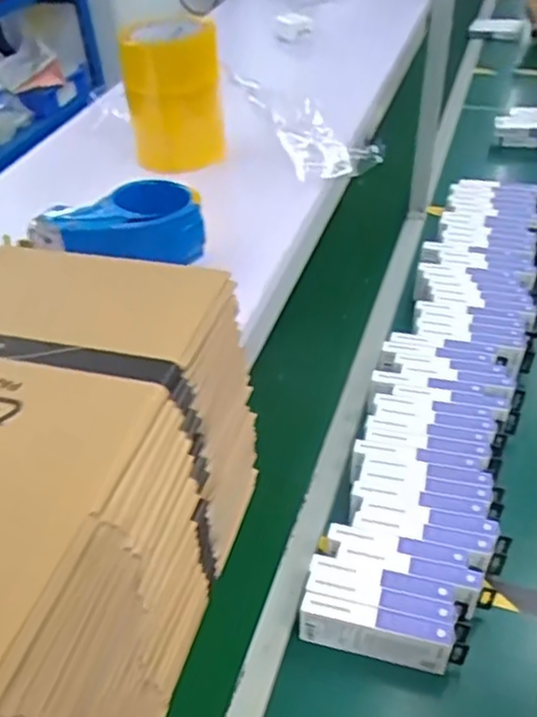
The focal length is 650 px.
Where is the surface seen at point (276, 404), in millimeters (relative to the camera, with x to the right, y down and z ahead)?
(15, 89, 1243)

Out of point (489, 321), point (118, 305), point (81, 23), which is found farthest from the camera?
point (81, 23)

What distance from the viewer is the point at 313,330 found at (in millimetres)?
1257

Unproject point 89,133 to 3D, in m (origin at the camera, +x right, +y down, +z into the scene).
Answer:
(-0.248, -0.306, 0.922)

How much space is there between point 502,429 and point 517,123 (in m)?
1.202

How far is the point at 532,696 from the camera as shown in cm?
77.9

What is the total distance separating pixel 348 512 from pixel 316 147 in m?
0.464

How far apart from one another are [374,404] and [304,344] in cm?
25.4

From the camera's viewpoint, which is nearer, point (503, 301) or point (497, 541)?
point (497, 541)

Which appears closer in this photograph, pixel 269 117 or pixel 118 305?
pixel 118 305

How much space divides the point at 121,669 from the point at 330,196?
0.677m

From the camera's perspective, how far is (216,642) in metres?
1.115

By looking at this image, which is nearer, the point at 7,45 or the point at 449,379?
the point at 449,379

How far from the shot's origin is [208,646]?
1.105 meters

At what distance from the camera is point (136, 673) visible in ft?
0.869

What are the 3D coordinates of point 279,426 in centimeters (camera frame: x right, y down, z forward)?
(2.0, 13.1, 124.6)

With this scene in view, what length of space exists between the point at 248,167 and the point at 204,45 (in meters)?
0.144

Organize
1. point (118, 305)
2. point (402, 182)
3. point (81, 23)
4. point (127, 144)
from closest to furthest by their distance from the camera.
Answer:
point (118, 305), point (127, 144), point (402, 182), point (81, 23)

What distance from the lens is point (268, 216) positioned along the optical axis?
0.869 meters

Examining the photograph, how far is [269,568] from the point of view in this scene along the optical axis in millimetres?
1190

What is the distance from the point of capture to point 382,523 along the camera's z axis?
0.858m

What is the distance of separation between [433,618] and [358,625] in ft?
0.289

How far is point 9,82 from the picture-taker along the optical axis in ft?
7.285
